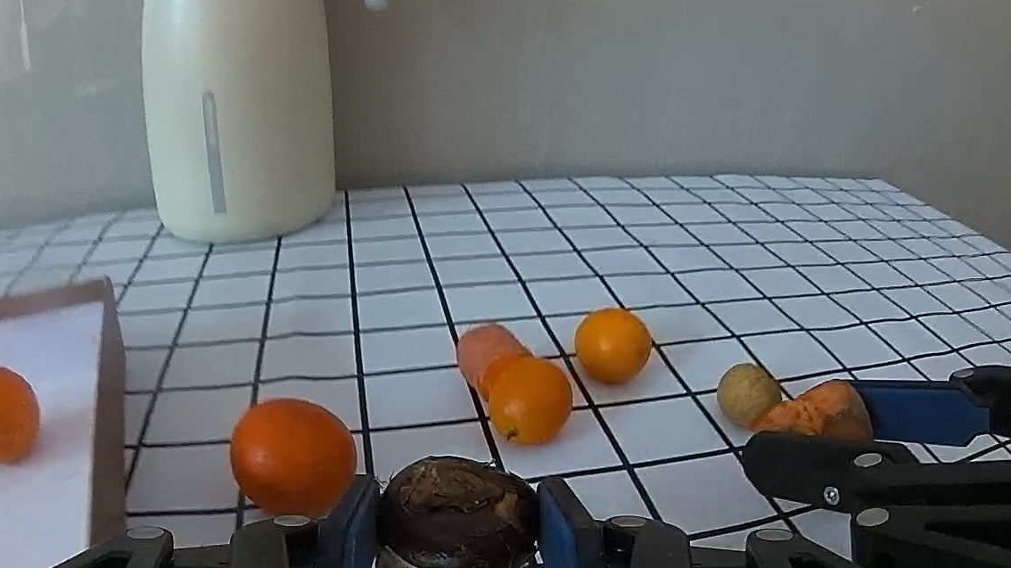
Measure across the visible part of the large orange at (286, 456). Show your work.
Physical size ≈ 4.2 cm
Endpoints: (229, 452), (356, 463)
Size in the image = √((356 − 229)² + (463 − 452)²) = 127 px
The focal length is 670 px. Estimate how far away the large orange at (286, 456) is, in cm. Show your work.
Distance = focal length × physical size / size in the image = 670 × 4.2 / 127 = 22.2 cm
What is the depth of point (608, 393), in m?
0.289
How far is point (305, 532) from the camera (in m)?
0.105
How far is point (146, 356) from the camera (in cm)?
31.3
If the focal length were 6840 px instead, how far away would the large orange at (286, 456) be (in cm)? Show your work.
Distance = focal length × physical size / size in the image = 6840 × 4.2 / 127 = 226.2 cm
